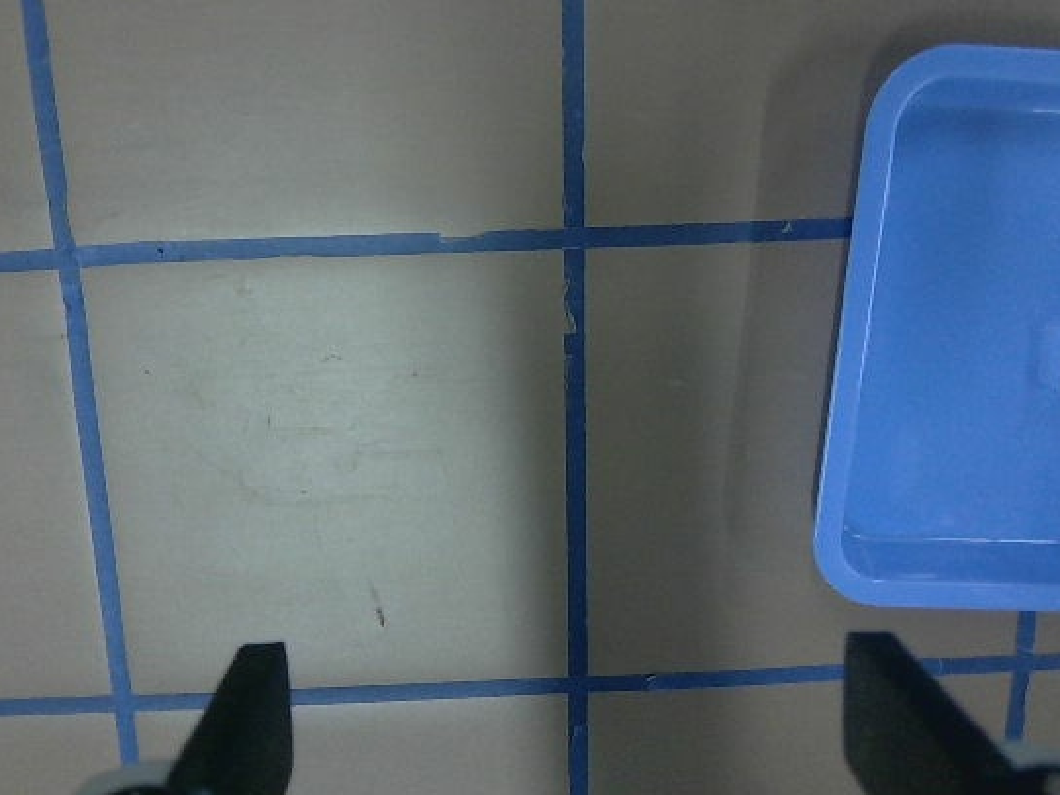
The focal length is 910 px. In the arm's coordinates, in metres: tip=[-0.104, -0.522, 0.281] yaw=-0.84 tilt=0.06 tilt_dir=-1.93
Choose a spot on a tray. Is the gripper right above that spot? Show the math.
Tray: pixel (896, 449)
Going straight down, the gripper lands at: (500, 349)
Gap right in the image ≈ 0.199 m
Gap up in the image ≈ -0.056 m
Image right, in the arm's axes = (cos(yaw), sin(yaw)) = (cos(-0.84), sin(-0.84)) = (0.667, -0.745)
Image up, in the arm's axes = (-sin(yaw), cos(yaw)) = (0.745, 0.667)
Move = gap right × image right + gap up × image up = 0.199 × (0.667, -0.745) + (-0.056) × (0.745, 0.667) = (0.091, -0.186) m
Goal = tip + move = (-0.104, -0.522) + (0.091, -0.186) = (-0.013, -0.708) m
Length of the move = √(0.091² + (-0.186)²) = 0.207 m
Lined up (within 0.02 m)? 0.207 ≥ 0.02, so no
